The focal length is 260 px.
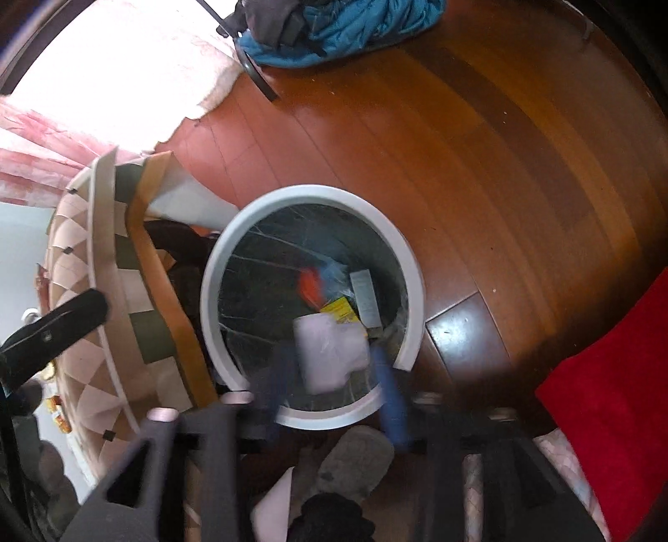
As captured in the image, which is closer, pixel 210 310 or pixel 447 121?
pixel 210 310

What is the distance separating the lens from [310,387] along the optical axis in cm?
12.9

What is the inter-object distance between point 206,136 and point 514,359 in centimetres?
104.0

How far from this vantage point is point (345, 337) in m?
0.130

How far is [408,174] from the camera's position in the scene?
46.9 cm

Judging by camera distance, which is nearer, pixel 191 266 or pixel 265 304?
pixel 265 304

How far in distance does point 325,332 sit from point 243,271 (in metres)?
0.221

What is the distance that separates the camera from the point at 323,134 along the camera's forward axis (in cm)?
53.6

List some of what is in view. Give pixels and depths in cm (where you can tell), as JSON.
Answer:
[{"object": "red cloth", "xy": [606, 384]}, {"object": "white-rimmed waste bin", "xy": [313, 196], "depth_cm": 23.8}, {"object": "clear plastic cup", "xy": [332, 355]}, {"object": "grey slipper", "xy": [355, 463], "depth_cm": 40.8}]

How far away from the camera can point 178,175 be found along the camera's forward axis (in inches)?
16.69

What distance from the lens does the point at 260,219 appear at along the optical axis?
273 mm

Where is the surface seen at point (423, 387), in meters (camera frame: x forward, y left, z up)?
(0.444, -0.173, -0.200)

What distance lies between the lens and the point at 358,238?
320 millimetres

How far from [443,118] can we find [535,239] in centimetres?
32.1

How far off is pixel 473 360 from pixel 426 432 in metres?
0.432

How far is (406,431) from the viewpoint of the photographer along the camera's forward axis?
0.218ft

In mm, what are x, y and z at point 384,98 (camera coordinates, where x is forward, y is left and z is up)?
(487, -123, 438)

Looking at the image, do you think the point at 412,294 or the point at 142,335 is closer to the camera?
the point at 412,294
